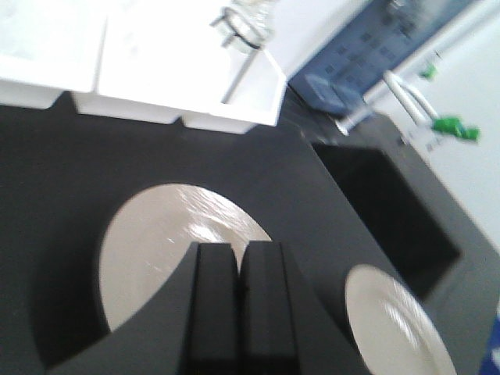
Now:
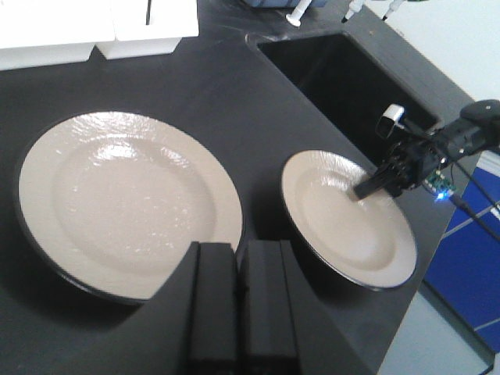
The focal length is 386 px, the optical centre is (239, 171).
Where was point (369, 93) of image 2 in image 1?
[396, 212]
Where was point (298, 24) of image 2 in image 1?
[346, 133]
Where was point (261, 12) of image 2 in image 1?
[316, 113]
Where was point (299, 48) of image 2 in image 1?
[342, 154]
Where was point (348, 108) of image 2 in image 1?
[372, 221]
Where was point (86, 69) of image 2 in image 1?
[163, 132]
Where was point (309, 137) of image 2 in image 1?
[354, 250]
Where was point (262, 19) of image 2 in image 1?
[316, 120]
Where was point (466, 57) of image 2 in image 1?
[488, 200]
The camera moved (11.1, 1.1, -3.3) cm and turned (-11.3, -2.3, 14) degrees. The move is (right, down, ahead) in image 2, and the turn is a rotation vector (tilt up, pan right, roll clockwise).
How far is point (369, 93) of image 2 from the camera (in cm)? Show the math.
In image 1: (396, 212)
Lens distortion: small
With the camera's turn undone = (396, 212) rotated by (11.3, 2.3, -14) degrees = (412, 94)
Parallax in x = 412 - 369 = 43 px
Pixels from centre = 412 - 239 = 173 px
Depth = (focal length * move right - pixels from centre * move ahead) / parallax = (386 * 11.1 - 173 * (-3.3)) / 43 = (4284.6 - (-570.9)) / 43 = 4855.5 / 43 = 112.9 cm
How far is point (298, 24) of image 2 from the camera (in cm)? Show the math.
In image 1: (346, 133)
Lens distortion: small
With the camera's turn undone = (346, 133) rotated by (11.3, 2.3, -14) degrees = (345, 25)
Parallax in x = 345 - 298 = 47 px
Pixels from centre = 345 - 239 = 106 px
Depth = (focal length * move right - pixels from centre * move ahead) / parallax = (386 * 11.1 - 106 * (-3.3)) / 47 = (4284.6 - (-349.8)) / 47 = 4634.4 / 47 = 98.6 cm
